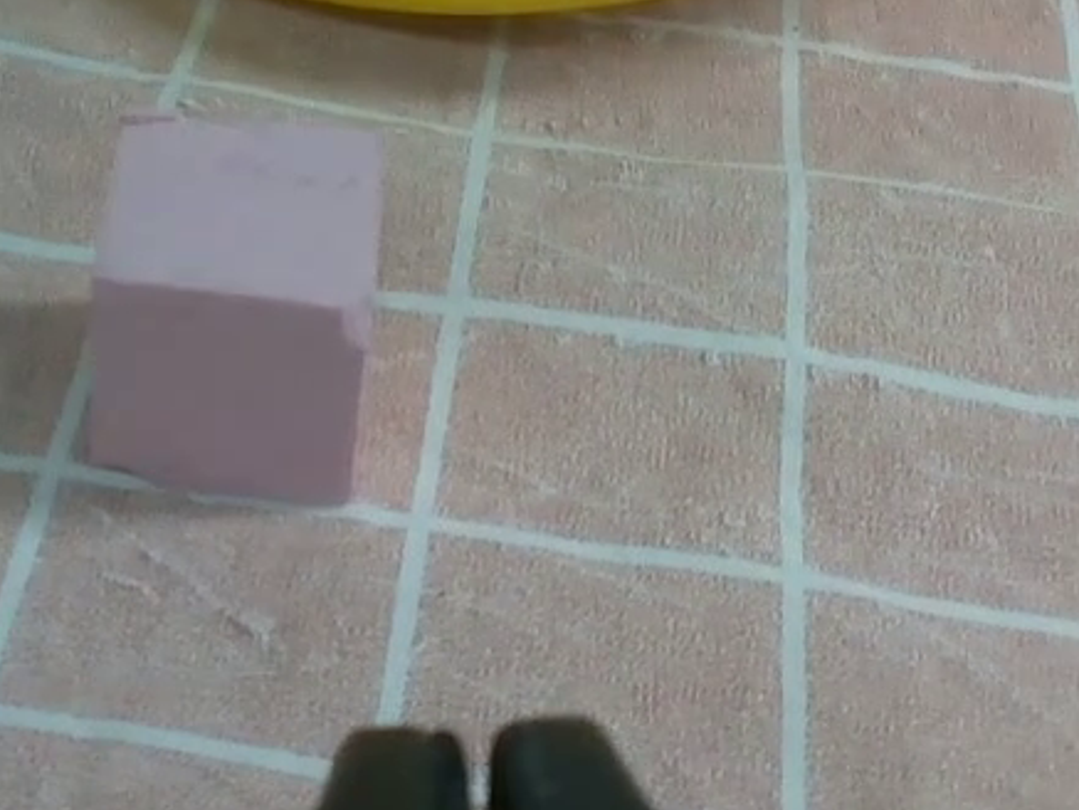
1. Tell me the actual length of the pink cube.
roughly 4.8 cm
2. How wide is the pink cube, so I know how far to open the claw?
roughly 3.3 cm
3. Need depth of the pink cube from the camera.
roughly 27.7 cm
